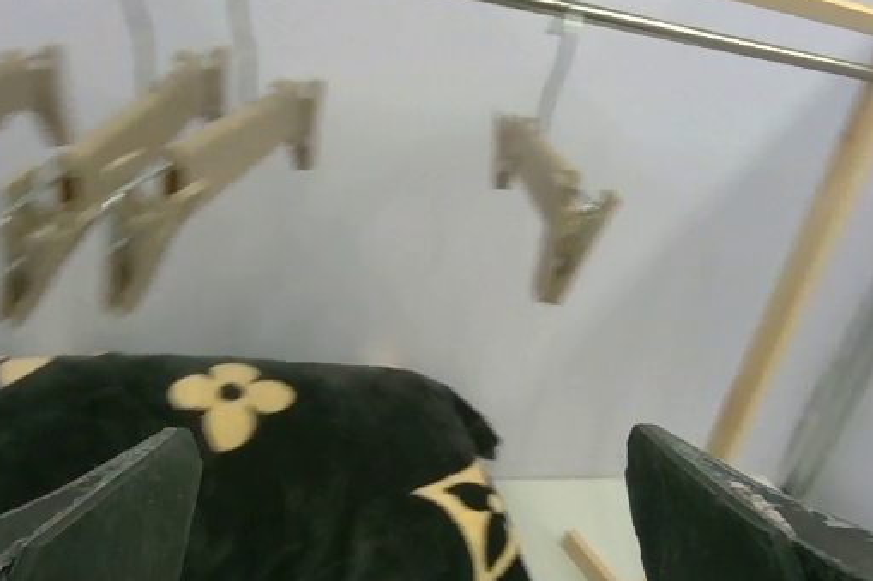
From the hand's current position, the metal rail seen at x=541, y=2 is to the right.
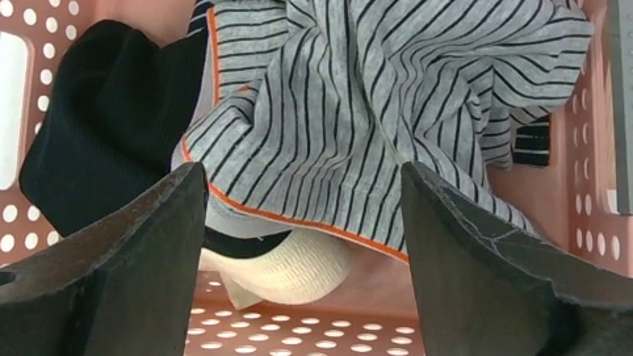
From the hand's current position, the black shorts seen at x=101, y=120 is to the left.
